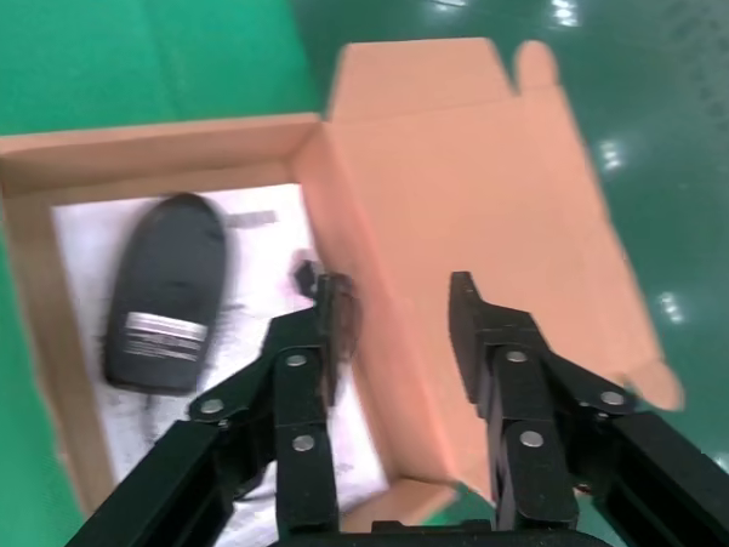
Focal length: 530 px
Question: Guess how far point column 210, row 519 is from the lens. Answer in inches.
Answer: around 3.8 inches

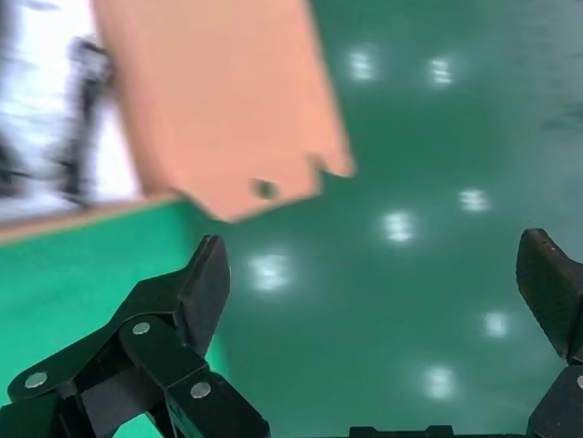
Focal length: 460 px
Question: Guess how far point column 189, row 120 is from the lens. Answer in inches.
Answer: around 17.1 inches

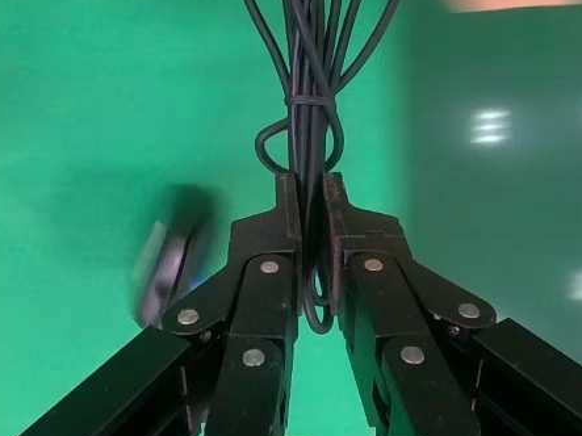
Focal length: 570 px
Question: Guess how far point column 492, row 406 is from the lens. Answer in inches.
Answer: around 3.8 inches

